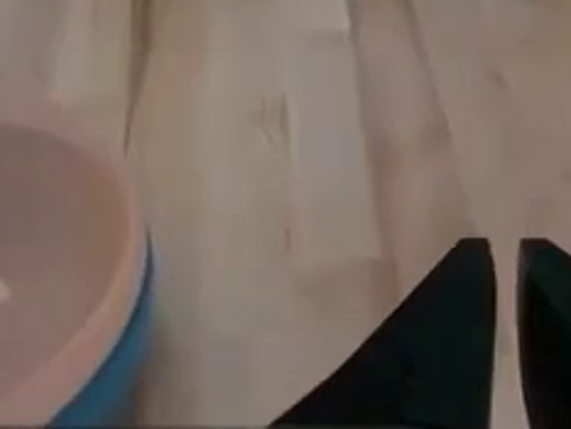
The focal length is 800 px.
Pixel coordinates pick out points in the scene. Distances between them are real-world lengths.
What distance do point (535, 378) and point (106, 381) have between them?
0.755 feet

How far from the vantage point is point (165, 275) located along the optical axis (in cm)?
40.9

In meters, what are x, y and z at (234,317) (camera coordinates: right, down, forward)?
(-0.022, 0.048, 0.390)

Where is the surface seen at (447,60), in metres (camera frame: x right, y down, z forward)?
(0.105, -0.100, 0.502)

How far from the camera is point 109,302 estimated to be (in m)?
0.305

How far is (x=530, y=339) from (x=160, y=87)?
43.3cm

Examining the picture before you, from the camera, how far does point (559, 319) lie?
0.079m

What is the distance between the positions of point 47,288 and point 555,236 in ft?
0.801

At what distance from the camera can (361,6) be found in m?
0.546

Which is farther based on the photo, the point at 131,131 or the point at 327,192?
the point at 131,131

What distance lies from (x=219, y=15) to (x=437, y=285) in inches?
19.12

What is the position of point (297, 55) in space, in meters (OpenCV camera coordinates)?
(0.009, -0.103, 0.515)

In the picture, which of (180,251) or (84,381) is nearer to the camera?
(84,381)

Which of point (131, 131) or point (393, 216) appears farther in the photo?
point (131, 131)

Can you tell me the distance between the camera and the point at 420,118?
1.538 feet

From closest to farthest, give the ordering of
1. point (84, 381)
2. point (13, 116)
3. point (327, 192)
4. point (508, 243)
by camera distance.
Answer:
1. point (84, 381)
2. point (13, 116)
3. point (508, 243)
4. point (327, 192)

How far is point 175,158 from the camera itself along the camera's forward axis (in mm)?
462

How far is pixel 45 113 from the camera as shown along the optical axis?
1.221ft

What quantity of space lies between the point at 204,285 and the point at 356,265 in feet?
0.242

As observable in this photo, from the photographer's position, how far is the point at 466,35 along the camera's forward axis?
518mm

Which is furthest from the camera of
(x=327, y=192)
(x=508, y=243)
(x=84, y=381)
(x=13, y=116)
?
(x=327, y=192)

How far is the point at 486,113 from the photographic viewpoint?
466mm

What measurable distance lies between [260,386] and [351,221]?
101 millimetres
